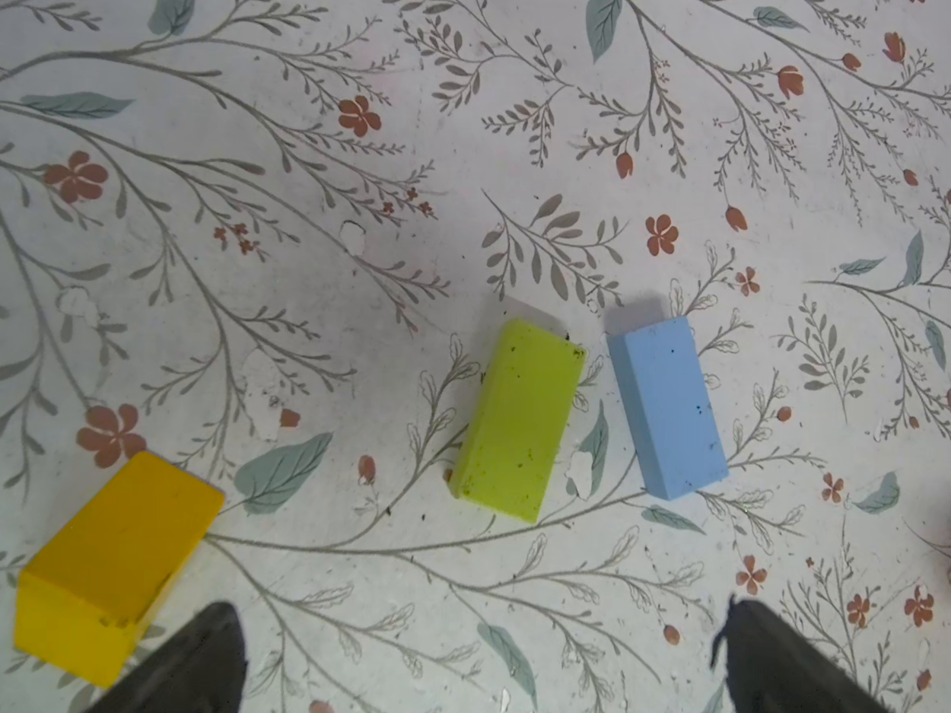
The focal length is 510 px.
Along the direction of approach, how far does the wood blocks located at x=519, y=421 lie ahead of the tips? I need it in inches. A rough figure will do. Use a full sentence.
The along-axis distance from the fingertips to the wood blocks located at x=519, y=421 works out to 3 inches.
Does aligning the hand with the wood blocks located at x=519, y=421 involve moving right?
Yes
